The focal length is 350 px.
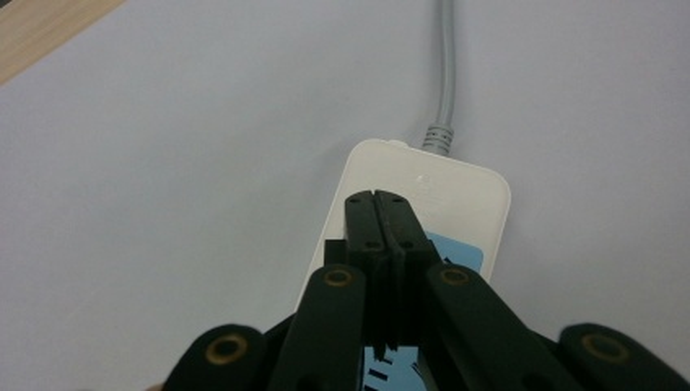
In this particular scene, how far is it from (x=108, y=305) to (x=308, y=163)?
136mm

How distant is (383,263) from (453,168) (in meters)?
0.082

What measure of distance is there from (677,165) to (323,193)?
6.64 inches

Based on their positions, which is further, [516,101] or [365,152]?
[516,101]

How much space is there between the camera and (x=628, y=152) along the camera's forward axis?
167 mm

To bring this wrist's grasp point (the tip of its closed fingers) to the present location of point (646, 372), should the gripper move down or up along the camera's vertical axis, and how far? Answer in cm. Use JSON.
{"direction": "down", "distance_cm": 1.8}

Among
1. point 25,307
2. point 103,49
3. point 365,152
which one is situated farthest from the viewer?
point 103,49

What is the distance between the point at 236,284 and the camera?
0.185m

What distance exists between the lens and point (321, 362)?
0.051 meters

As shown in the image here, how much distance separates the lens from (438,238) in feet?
0.471

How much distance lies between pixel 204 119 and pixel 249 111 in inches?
1.14

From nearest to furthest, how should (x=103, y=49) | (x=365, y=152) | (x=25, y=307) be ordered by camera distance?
(x=365, y=152)
(x=25, y=307)
(x=103, y=49)

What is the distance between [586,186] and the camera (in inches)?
6.58

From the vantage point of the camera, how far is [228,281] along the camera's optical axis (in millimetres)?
186

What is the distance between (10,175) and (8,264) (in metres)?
0.058

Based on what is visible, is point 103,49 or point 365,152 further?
point 103,49

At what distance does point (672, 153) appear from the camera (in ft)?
0.539

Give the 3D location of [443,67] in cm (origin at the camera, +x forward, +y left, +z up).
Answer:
(17.6, -4.9, 6.4)

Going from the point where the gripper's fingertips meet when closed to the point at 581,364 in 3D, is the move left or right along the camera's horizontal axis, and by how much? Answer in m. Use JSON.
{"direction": "right", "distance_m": 0.026}

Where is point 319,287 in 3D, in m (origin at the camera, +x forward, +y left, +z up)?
(0.069, 0.005, -0.018)

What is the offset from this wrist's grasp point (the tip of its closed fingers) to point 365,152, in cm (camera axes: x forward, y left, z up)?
(4.4, 0.1, 2.7)

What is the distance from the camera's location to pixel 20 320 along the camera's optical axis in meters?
0.201

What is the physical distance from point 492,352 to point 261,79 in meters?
0.196

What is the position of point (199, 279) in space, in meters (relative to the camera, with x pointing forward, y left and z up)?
(0.189, 0.078, -0.045)

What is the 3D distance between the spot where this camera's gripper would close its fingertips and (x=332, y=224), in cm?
4.2

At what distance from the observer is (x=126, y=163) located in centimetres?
21.2

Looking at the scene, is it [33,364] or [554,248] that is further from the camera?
[33,364]
